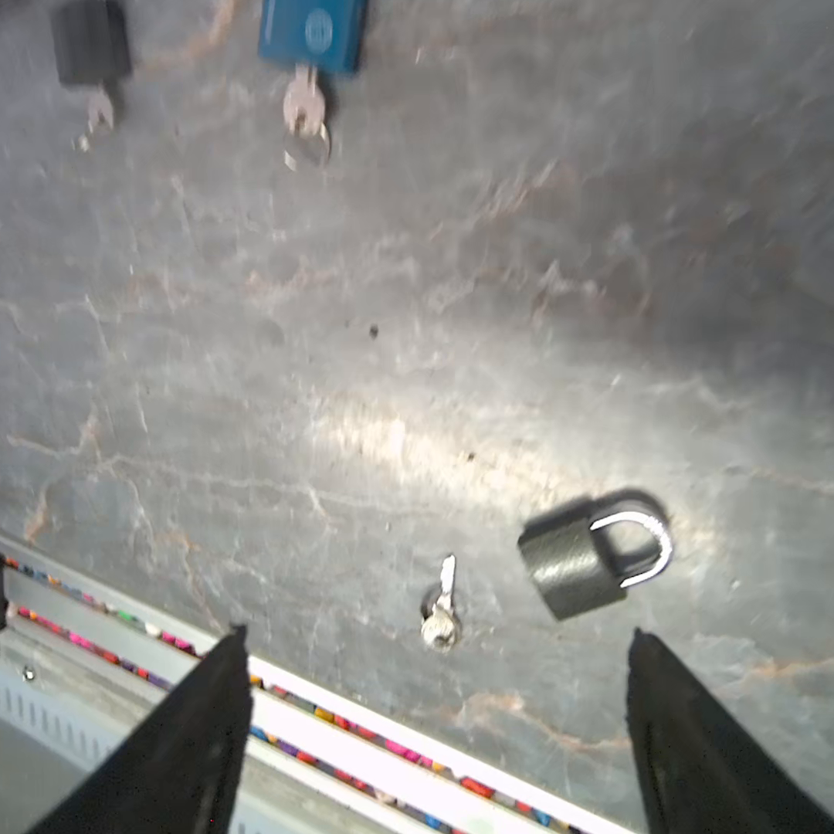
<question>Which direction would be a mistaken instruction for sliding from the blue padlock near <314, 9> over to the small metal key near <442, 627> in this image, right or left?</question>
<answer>left</answer>
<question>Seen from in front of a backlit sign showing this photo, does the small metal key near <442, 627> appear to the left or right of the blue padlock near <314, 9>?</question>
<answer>right</answer>
